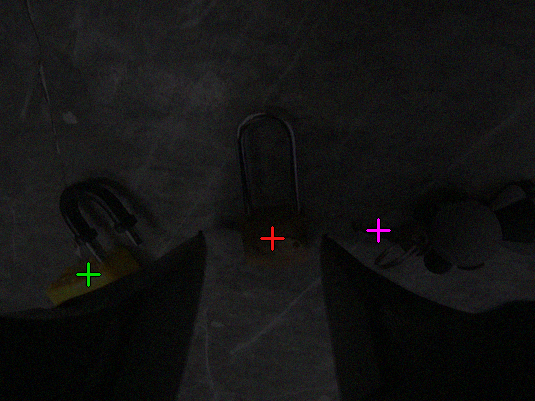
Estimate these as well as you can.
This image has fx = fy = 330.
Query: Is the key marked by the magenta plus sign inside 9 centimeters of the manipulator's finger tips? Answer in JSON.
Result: {"answer": true}
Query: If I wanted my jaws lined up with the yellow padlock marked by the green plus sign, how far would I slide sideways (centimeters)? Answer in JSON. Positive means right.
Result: {"right_cm": -8.7}
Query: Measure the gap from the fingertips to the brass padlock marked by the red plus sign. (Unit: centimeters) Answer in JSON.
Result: {"answer_cm": 0.5}
